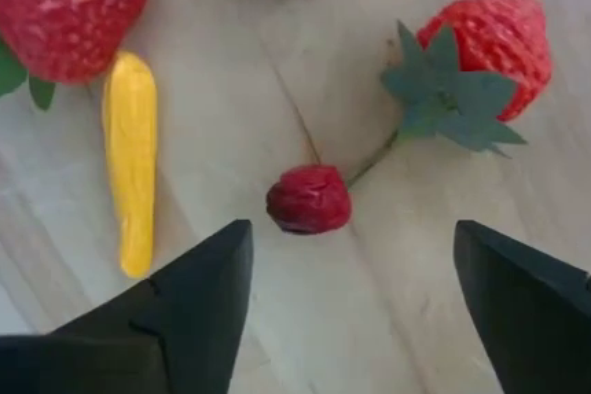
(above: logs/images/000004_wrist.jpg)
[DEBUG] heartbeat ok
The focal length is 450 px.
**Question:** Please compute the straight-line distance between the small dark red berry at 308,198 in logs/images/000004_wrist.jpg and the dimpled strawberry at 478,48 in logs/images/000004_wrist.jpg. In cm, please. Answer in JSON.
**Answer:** {"result_cm": 5.4}

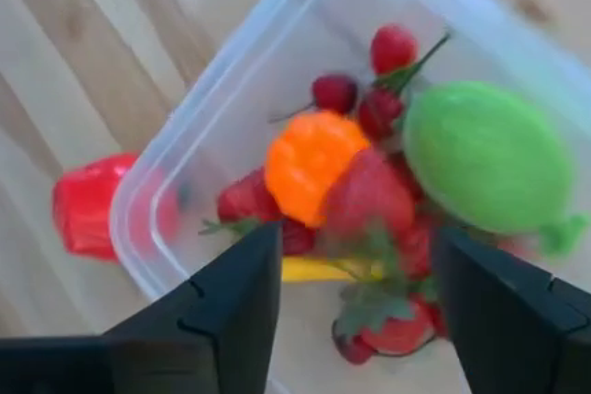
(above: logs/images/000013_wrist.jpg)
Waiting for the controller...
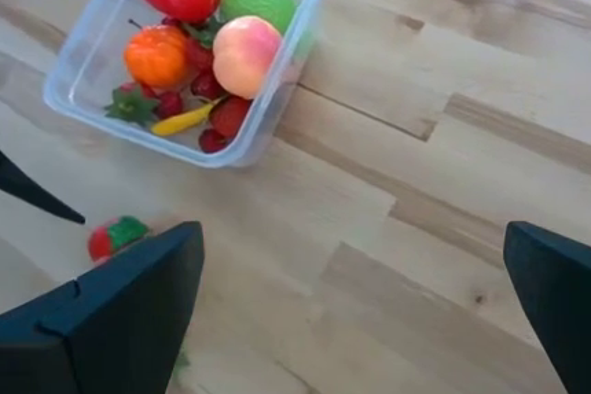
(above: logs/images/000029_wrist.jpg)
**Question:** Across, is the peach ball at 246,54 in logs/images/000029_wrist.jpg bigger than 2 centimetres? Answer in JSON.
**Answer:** {"result": true}

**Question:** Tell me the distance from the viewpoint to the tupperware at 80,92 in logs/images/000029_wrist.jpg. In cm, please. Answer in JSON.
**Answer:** {"result_cm": 33.2}

